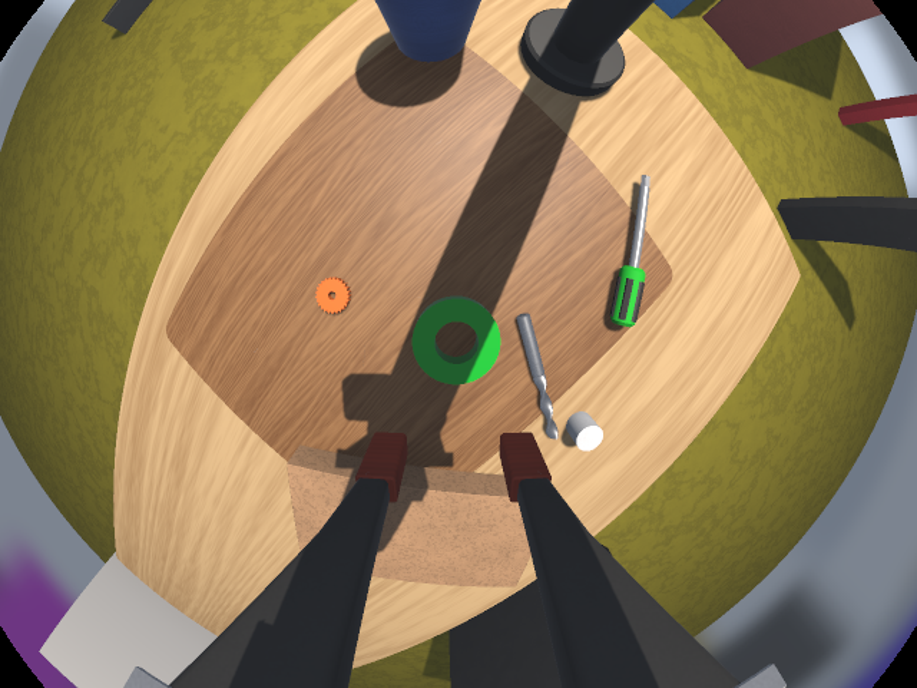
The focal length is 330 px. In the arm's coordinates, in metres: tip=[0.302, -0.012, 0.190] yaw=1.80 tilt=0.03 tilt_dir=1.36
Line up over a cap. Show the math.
Cap: pixel (583, 430)
Where the gripper would land: (448, 332)
Gap right in the picture ≈ 0.112 m
Gap up in the picture ≈ -0.076 m
Picture right, in the arm's axes = (cos(yaw), sin(yaw)) = (cos(1.80), sin(1.80)) = (-0.227, 0.974)
Picture up, in the arm's axes = (-sin(yaw), cos(yaw)) = (-0.974, -0.227)
Move = gap right · picture right + gap up · picture up = 0.112 · (-0.227, 0.974) + (-0.076) · (-0.974, -0.227) = (0.049, 0.126) m
New position = tip + move = (0.302, -0.012) + (0.049, 0.126) = (0.351, 0.114) m
Length of the move = √(0.049² + 0.126²) = 0.135 m
Lined up before the move (within 0.02 m)? 0.135 ≥ 0.02, so no
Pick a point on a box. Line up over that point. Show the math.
Box: pixel (424, 521)
Where the gripper would land: (448, 332)
Gap right in the picture ≈ -0.021 m
Gap up in the picture ≈ -0.162 m
Picture right, in the arm's axes = (cos(yaw), sin(yaw)) = (cos(1.80), sin(1.80)) = (-0.227, 0.974)
Picture up, in the arm's axes = (-sin(yaw), cos(yaw)) = (-0.974, -0.227)
Move = gap right · picture right + gap up · picture up = -0.021 · (-0.227, 0.974) + (-0.162) · (-0.974, -0.227) = (0.163, 0.016) m
New position = tip + move = (0.302, -0.012) + (0.163, 0.016) = (0.465, 0.004) m
Length of the move = √(0.163² + 0.016²) = 0.164 m
Lined up before the move (within 0.02 m)? 0.164 ≥ 0.02, so no
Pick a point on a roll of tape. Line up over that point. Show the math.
Roll of tape: pixel (463, 363)
Where the gripper would land: (448, 332)
Gap right in the picture ≈ 0.011 m
Gap up in the picture ≈ -0.019 m
Picture right, in the arm's axes = (cos(yaw), sin(yaw)) = (cos(1.80), sin(1.80)) = (-0.227, 0.974)
Picture up, in the arm's axes = (-sin(yaw), cos(yaw)) = (-0.974, -0.227)
Move = gap right · picture right + gap up · picture up = 0.011 · (-0.227, 0.974) + (-0.019) · (-0.974, -0.227) = (0.016, 0.015) m
New position = tip + move = (0.302, -0.012) + (0.016, 0.015) = (0.318, 0.003) m
Length of the move = √(0.016² + 0.015²) = 0.022 m
Lined up before the move (within 0.02 m)? 0.022 ≥ 0.02, so no
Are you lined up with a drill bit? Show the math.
Drill bit: pixel (538, 370)
Where the gripper would land: (448, 332)
Gap right in the picture ≈ 0.071 m
Gap up in the picture ≈ -0.028 m
Picture right, in the arm's axes = (cos(yaw), sin(yaw)) = (cos(1.80), sin(1.80)) = (-0.227, 0.974)
Picture up, in the arm's axes = (-sin(yaw), cos(yaw)) = (-0.974, -0.227)
Move = gap right · picture right + gap up · picture up = 0.071 · (-0.227, 0.974) + (-0.028) · (-0.974, -0.227) = (0.011, 0.076) m
New position = tip + move = (0.302, -0.012) + (0.011, 0.076) = (0.313, 0.064) m
Length of the move = √(0.011² + 0.076²) = 0.077 m
Lined up (within 0.02 m)? 0.077 ≥ 0.02, so no
